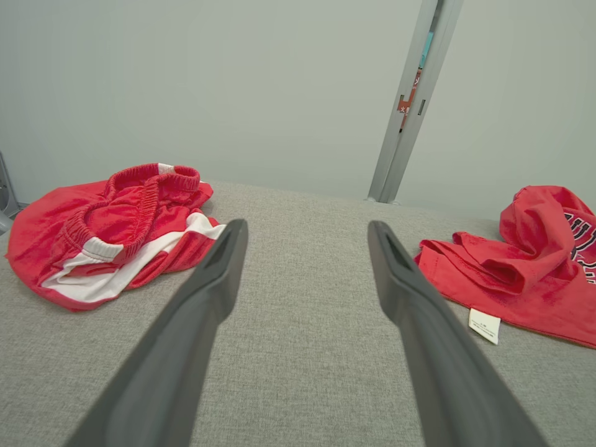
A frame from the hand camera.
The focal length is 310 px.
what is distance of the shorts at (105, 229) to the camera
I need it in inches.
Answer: I'd say 9.7 in.
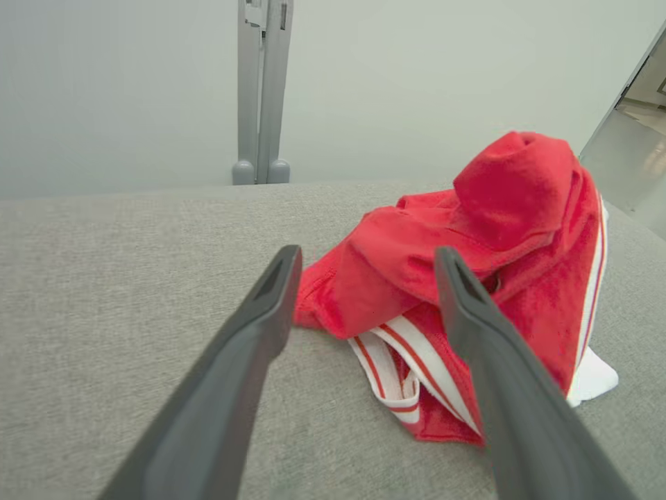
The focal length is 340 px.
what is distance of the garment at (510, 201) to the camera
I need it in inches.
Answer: I'd say 5.3 in.
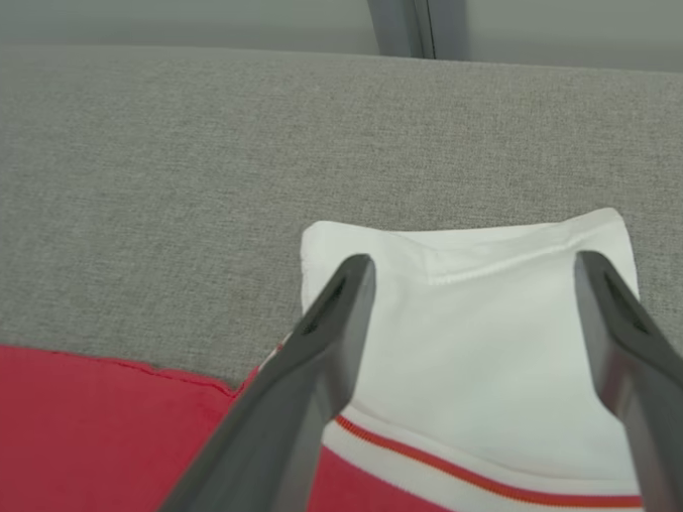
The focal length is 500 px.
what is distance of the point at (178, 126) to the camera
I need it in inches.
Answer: I'd say 10.3 in.
